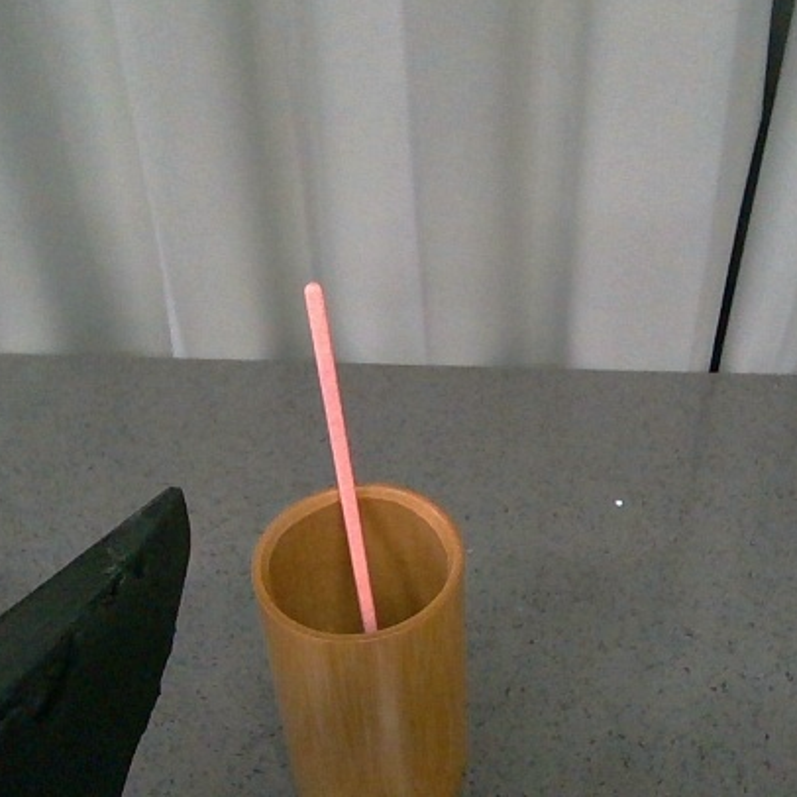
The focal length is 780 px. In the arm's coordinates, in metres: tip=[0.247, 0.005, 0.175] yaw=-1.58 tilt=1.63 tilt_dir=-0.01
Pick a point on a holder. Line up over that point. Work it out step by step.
Holder: pixel (362, 660)
Spot straight below the gripper: below the image
Offset right in the image ≈ -0.037 m
Offset up in the image ≈ 0.108 m
Image right, in the arm's axes = (cos(yaw), sin(yaw)) = (cos(-1.58), sin(-1.58)) = (-0.009, -1.000)
Image up, in the arm's axes = (-sin(yaw), cos(yaw)) = (1.000, -0.009)
Move = offset right × image right + offset up × image up = -0.037 × (-0.009, -1.000) + 0.108 × (1.000, -0.009) = (0.108, 0.036) m
Target = tip + move = (0.247, 0.005) + (0.108, 0.036) = (0.355, 0.041) m
Distance to move = √(0.108² + 0.036²) = 0.114 m
Lined up before moving (within 0.02 m)? 0.114 ≥ 0.02, so no
